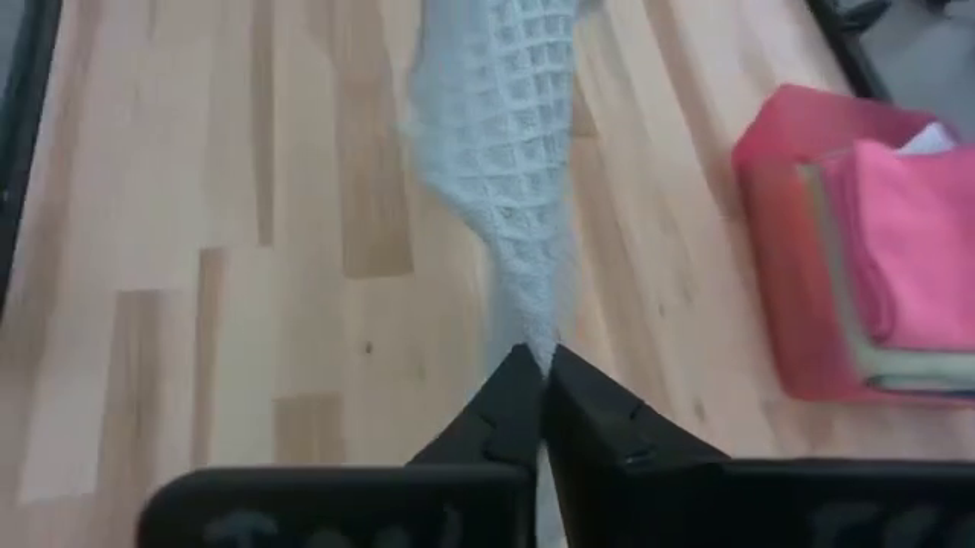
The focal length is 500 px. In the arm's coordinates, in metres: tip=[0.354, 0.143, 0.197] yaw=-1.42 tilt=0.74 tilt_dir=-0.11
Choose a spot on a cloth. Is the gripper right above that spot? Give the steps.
Cloth: at (501, 152)
Where the gripper would land: (421, 424)
Gap right in the picture ≈ -0.010 m, ignoring height (the point only appears right of the landing spot because of the viewpoint)
Gap up in the picture ≈ 0.044 m
Picture right, in the arm's axes = (cos(yaw), sin(yaw)) = (cos(-1.42), sin(-1.42)) = (0.150, -0.989)
Picture up, in the arm's axes = (-sin(yaw), cos(yaw)) = (0.989, 0.150)
Move = gap right × picture right + gap up × picture up = -0.010 × (0.150, -0.989) + 0.044 × (0.989, 0.150) = (0.042, 0.016) m
Goal = tip + move = (0.354, 0.143) + (0.042, 0.016) = (0.396, 0.159) m
Distance to move = √(0.042² + 0.016²) = 0.045 m
Lined up (within 0.02 m)? 0.045 ≥ 0.02, so no
